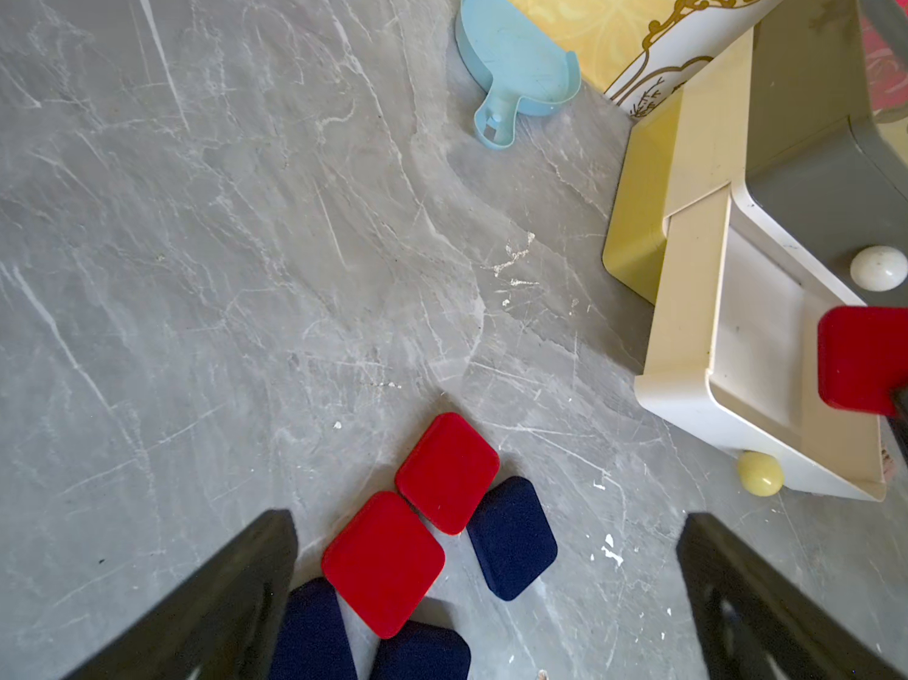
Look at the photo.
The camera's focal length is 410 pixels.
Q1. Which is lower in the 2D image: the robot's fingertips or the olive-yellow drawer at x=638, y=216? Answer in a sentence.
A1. In the 2D image, the robot's fingertips appear lower than the olive-yellow drawer at x=638, y=216.

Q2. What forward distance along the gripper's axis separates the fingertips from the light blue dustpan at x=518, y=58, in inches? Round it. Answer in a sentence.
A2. In the pointing direction, the distance still to close between the jaws and the light blue dustpan at x=518, y=58 is 17 inches.

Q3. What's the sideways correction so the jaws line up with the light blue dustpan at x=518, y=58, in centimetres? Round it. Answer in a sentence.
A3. The TCP must translate sideways to align with the light blue dustpan at x=518, y=58, by 4 centimetres right.

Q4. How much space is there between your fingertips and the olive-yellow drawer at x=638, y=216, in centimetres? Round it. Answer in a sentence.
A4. Right now, the olive-yellow drawer at x=638, y=216 is 35 centimetres from the gripper tips.

